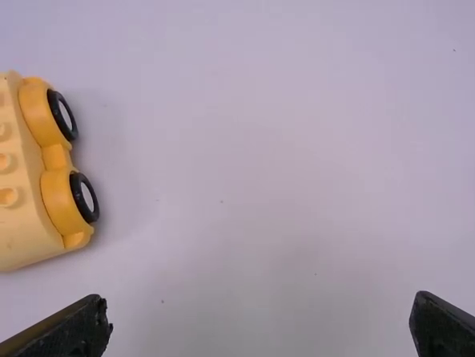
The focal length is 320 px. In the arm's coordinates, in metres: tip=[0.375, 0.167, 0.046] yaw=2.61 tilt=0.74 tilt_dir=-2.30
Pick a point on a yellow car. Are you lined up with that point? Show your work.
Yellow car: at (49, 202)
Where the gripper would land if it went straight down: (235, 298)
Offset right in the picture ≈ -0.085 m
Offset up in the picture ≈ 0.043 m
Picture right, in the arm's axes = (cos(yaw), sin(yaw)) = (cos(2.61), sin(2.61)) = (-0.862, 0.507)
Picture up, in the arm's axes = (-sin(yaw), cos(yaw)) = (-0.507, -0.862)
Move = offset right × picture right + offset up × picture up = -0.085 × (-0.862, 0.507) + 0.043 × (-0.507, -0.862) = (0.051, -0.080) m
New position = tip + move = (0.375, 0.167) + (0.051, -0.080) = (0.426, 0.087) m
Distance to move = √(0.051² + (-0.080)²) = 0.095 m
Lined up (within 0.02 m)? 0.095 ≥ 0.02, so no
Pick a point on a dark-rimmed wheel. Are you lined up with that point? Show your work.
Dark-rimmed wheel: at (86, 200)
Where the gripper would land if it went straight down: (235, 298)
Offset right in the picture ≈ -0.074 m
Offset up in the picture ≈ 0.046 m
Picture right, in the arm's axes = (cos(yaw), sin(yaw)) = (cos(2.61), sin(2.61)) = (-0.862, 0.507)
Picture up, in the arm's axes = (-sin(yaw), cos(yaw)) = (-0.507, -0.862)
Move = offset right × picture right + offset up × picture up = -0.074 × (-0.862, 0.507) + 0.046 × (-0.507, -0.862) = (0.040, -0.077) m
New position = tip + move = (0.375, 0.167) + (0.040, -0.077) = (0.415, 0.090) m
Distance to move = √(0.040² + (-0.077)²) = 0.087 m
Lined up (within 0.02 m)? 0.087 ≥ 0.02, so no
